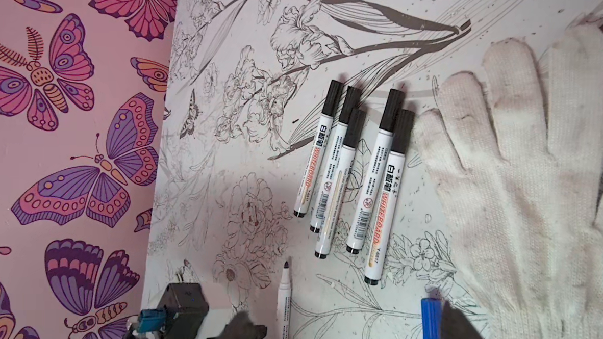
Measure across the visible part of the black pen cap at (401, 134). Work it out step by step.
True size ≈ 3.4 cm
Edges: (397, 152), (407, 110)
Size in pixels = √((407 − 397)² + (152 − 110)²) = 43 px
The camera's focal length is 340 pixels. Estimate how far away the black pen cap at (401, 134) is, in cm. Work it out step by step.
Depth = focal length × true size / size in pixels = 340 × 3.4 / 43 = 26.9 cm
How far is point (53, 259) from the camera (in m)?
0.64
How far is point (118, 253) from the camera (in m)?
0.71
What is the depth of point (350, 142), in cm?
32.1
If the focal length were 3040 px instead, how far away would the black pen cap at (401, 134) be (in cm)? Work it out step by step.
Depth = focal length × true size / size in pixels = 3040 × 3.4 / 43 = 240.4 cm
